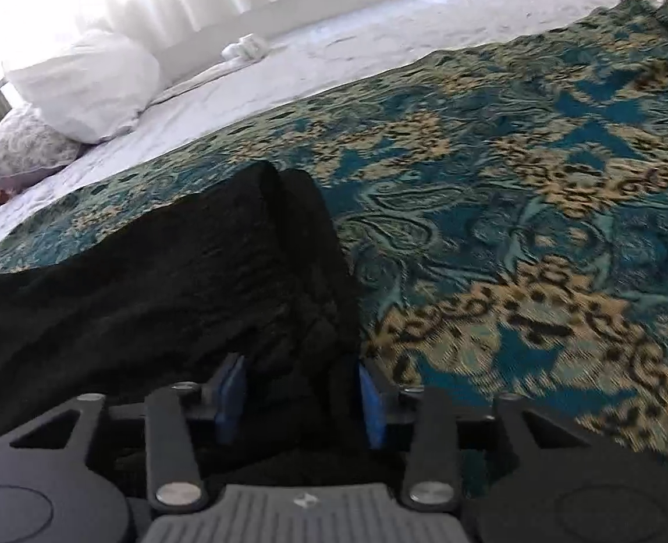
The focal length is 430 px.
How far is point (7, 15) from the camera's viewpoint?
3.923 ft

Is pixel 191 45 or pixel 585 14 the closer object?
pixel 585 14

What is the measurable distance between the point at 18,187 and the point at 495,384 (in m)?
1.321

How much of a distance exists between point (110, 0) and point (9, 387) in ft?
5.593

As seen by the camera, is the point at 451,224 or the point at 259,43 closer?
the point at 451,224

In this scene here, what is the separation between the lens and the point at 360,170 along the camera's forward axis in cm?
30.6

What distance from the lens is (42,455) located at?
0.056 m

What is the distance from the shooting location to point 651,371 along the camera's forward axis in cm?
11.6

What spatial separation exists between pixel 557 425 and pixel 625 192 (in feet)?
0.559

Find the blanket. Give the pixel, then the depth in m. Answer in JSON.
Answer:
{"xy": [574, 219], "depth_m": 0.189}

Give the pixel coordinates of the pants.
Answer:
(150,290)

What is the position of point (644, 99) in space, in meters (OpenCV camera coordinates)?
(0.237, -0.127, 0.246)

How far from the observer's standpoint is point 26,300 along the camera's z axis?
240mm

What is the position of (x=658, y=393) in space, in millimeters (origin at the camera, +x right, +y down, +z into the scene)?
(107, 40, 108)

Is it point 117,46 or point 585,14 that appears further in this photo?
point 117,46

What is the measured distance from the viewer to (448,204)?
236 mm

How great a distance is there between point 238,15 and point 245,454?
1.641m

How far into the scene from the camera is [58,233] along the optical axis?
470 mm

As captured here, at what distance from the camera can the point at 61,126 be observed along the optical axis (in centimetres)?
91.5
